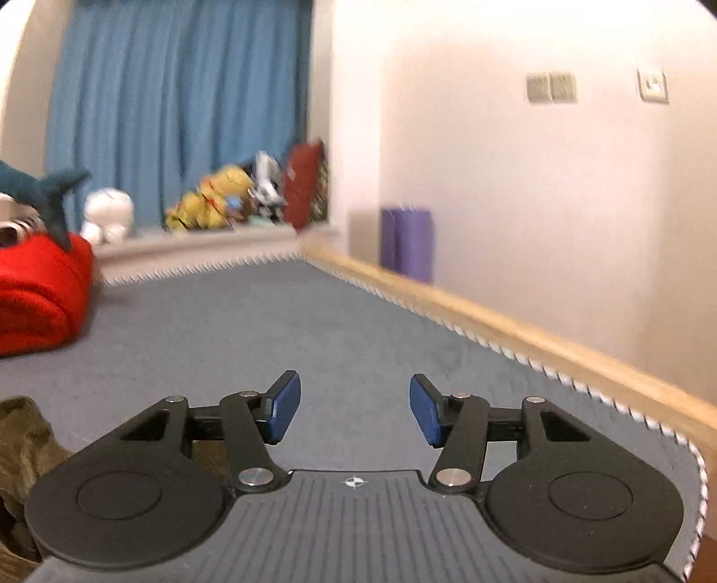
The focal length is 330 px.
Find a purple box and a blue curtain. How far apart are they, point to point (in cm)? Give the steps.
Purple box: pixel (408, 242), depth ≈ 121.5 cm
Blue curtain: pixel (179, 103), depth ≈ 148.1 cm
Offset in the image plane ≈ 153.6 cm
Depth offset = 148.1 - 121.5 = 26.6 cm
Total distance = √(offset in the image plane² + depth offset²) = √(153.6² + 26.6²) = 155.9 cm
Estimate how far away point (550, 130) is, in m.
0.768
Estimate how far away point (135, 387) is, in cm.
47.9
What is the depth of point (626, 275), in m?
0.681
